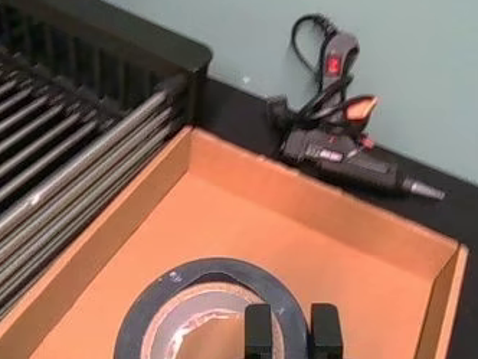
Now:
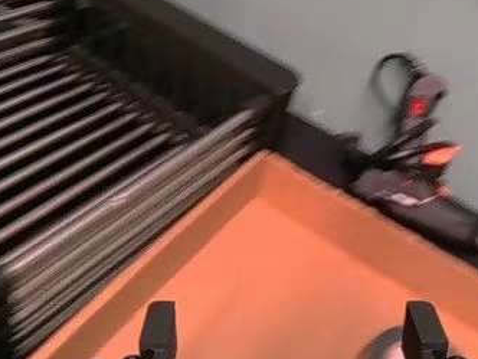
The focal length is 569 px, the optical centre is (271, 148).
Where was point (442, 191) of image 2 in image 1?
[366, 142]
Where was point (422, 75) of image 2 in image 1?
[336, 33]
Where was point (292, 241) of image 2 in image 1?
[226, 210]
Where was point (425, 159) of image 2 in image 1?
[345, 115]
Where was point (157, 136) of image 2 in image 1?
[84, 125]
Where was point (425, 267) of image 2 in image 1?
[351, 219]
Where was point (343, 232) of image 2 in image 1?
[272, 196]
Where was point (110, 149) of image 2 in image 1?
[37, 145]
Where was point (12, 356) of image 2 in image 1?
out of view
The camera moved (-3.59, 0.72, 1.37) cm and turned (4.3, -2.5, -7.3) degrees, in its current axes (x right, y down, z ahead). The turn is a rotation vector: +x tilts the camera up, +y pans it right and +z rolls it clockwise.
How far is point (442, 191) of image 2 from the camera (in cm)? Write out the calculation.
Same point in image 1: (366, 142)
Lens distortion: small
Corrected for the turn = (366, 142) rotated by (-4.3, 2.5, 7.3) degrees = (389, 199)
Shift in x = 389 − 442 = -53 px
Pixels from centre = 389 − 271 = 118 px
Depth = (focal length × move right − pixels from centre × move ahead) ÷ shift = (569 × (-3.59) − 118 × 1.37) ÷ (-53) = (-2042.71 − 161.66) ÷ (-53) = -2204.37 ÷ (-53) = 41.6 cm
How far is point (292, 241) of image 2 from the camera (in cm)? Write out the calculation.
Same point in image 1: (226, 210)
Lens distortion: small
Corrected for the turn = (226, 210) rotated by (-4.3, 2.5, 7.3) degrees = (240, 249)
Shift in x = 240 − 292 = -52 px
Pixels from centre = 240 − 271 = -31 px
Depth = (focal length × move right − pixels from centre × move ahead) ÷ shift = (569 × (-3.59) − (-31) × 1.37) ÷ (-52) = (-2042.71 − (-42.47)) ÷ (-52) = -2000.24 ÷ (-52) = 38.5 cm
